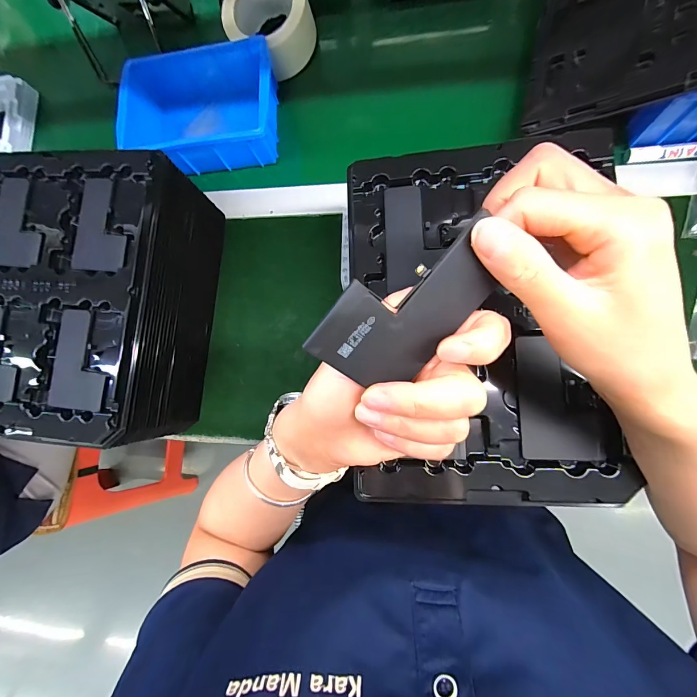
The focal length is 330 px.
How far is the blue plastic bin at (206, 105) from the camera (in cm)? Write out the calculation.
Edges: (116, 105), (277, 105)
Real size ≈ 21.6 cm
Size in the image = 277 - 116 = 161 px
Distance from the camera = focal length × real size / size in the image = 330 × 21.6 / 161 = 44.3 cm
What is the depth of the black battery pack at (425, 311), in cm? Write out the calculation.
Edges: (488, 212), (342, 374)
Real size ≈ 10.2 cm
Size in the image = √((488 - 342)² + (374 - 212)²) = 218 px
Distance from the camera = focal length × real size / size in the image = 330 × 10.2 / 218 = 15.4 cm
